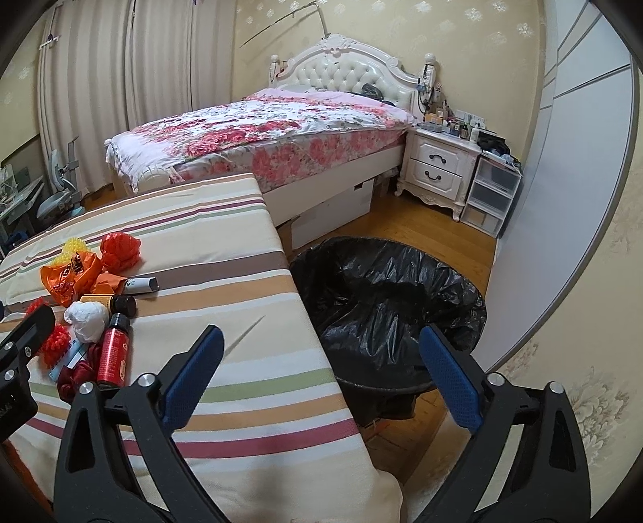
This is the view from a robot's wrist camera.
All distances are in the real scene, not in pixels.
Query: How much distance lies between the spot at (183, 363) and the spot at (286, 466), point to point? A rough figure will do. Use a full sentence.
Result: The 3D distance between the spot at (183, 363) and the spot at (286, 466) comes to 0.10 meters.
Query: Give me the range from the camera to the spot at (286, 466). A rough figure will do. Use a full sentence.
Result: In this image, the depth of the spot at (286, 466) is roughly 0.11 meters.
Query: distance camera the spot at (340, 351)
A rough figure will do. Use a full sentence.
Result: The camera is separated from the spot at (340, 351) by 0.35 meters.
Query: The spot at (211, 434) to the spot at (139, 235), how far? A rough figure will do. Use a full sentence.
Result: The distance from the spot at (211, 434) to the spot at (139, 235) is 0.28 meters.
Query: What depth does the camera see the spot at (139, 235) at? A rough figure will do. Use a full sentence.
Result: The distance between the lens and the spot at (139, 235) is 0.28 meters.
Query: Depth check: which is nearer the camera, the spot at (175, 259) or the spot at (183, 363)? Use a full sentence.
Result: The spot at (175, 259) and the spot at (183, 363) differ in depth, and the closer of them is the spot at (183, 363).
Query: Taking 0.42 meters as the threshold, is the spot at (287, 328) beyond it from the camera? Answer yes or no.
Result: No.
